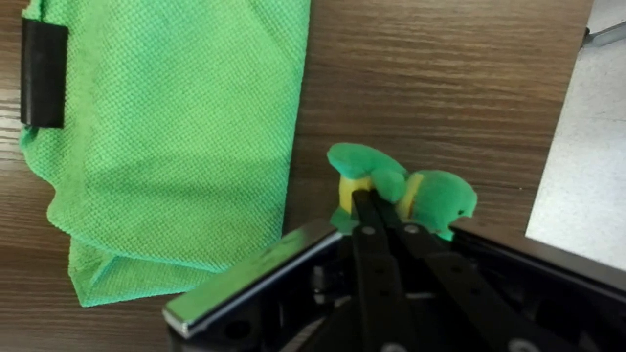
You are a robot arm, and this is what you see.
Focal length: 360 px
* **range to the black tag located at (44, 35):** 16.5 cm
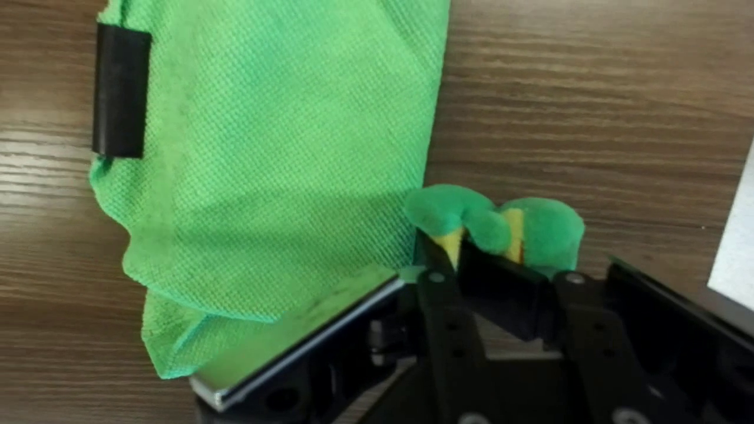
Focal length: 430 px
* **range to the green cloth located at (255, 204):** 16.7 cm
